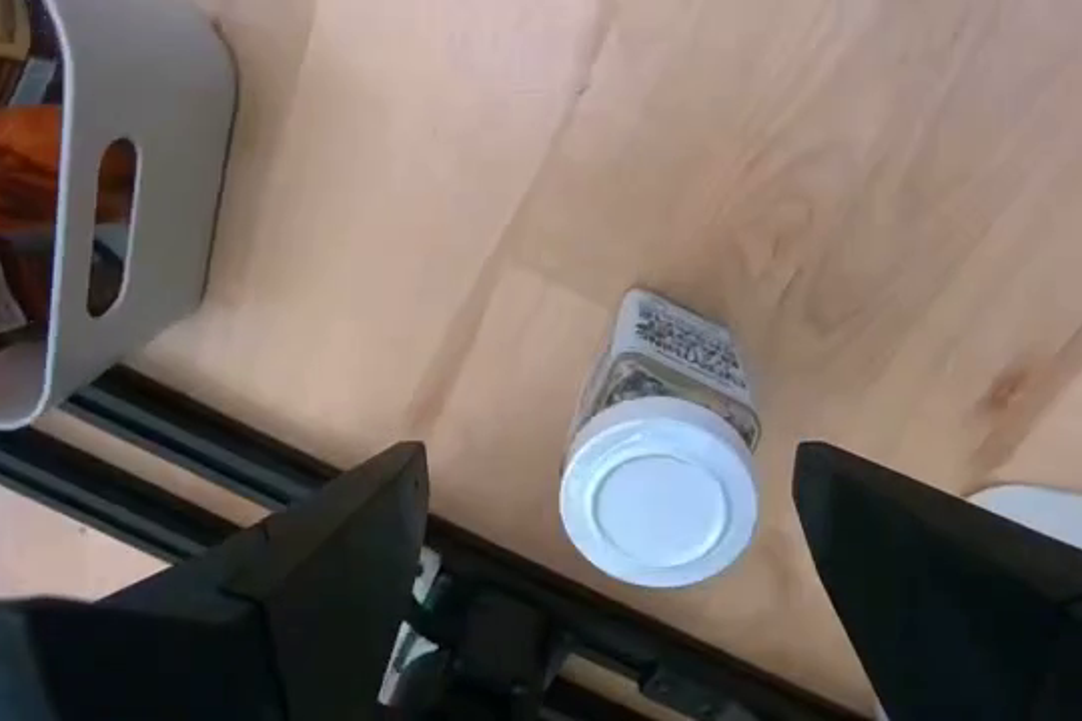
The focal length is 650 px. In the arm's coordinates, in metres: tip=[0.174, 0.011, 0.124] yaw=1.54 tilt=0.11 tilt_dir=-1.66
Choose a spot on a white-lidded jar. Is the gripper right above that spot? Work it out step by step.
White-lidded jar: pixel (664, 483)
Going straight down, the gripper lands at: (615, 365)
Error right in the image ≈ 0.012 m
Error up in the image ≈ -0.018 m
Image right, in the arm's axes = (cos(yaw), sin(yaw)) = (cos(1.54), sin(1.54)) = (0.031, 1.000)
Image up, in the arm's axes = (-sin(yaw), cos(yaw)) = (-1.000, 0.031)
Move = error right × image right + error up × image up = 0.012 × (0.031, 1.000) + (-0.018) × (-1.000, 0.031) = (0.018, 0.011) m
Target = tip + move = (0.174, 0.011) + (0.018, 0.011) = (0.192, 0.022) m
Distance to move = √(0.018² + 0.011²) = 0.021 m
Lined up (within 0.02 m)? 0.021 ≥ 0.02, so no
